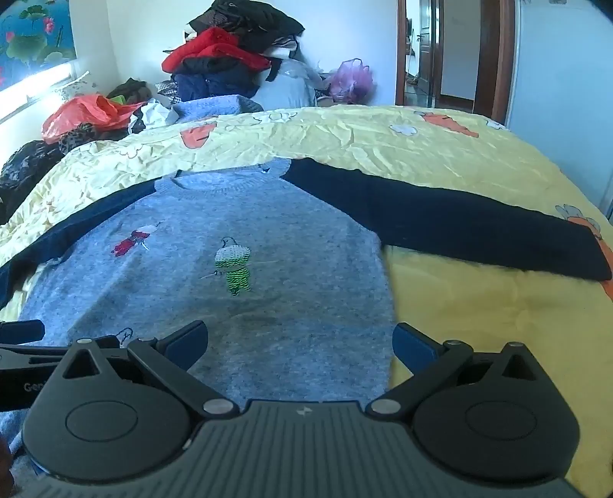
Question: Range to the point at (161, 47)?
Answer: 1868 millimetres.

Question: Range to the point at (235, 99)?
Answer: 855 millimetres.

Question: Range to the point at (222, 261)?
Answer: 271 millimetres.

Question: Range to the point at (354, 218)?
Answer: 301 millimetres.

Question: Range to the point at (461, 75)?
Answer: 2867 millimetres.

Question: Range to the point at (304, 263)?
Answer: 260 millimetres.

